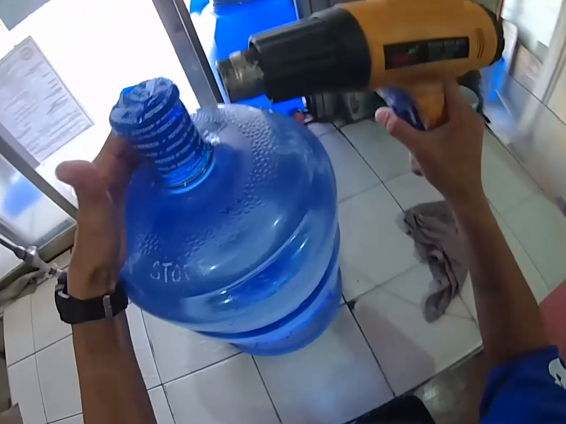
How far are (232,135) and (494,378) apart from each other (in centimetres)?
39.8

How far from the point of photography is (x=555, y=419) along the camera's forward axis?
6.12 inches

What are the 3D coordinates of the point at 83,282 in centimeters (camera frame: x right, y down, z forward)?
(-15.6, 5.1, 21.3)

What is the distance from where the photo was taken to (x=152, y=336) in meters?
0.606

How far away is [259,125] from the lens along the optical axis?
309 millimetres

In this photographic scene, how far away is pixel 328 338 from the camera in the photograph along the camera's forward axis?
54.7cm

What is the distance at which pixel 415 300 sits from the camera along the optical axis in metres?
0.549

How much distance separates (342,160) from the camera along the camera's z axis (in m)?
0.750

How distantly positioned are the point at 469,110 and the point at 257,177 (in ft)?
0.693

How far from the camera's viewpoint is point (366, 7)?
0.196 m

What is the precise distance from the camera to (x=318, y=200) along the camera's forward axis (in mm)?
287

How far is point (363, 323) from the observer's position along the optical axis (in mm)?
549

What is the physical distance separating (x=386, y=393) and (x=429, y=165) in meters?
0.410

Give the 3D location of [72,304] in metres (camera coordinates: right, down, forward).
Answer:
(-0.174, 0.071, 0.217)

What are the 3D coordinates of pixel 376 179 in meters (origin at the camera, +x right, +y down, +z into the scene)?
(0.212, -0.076, 0.711)
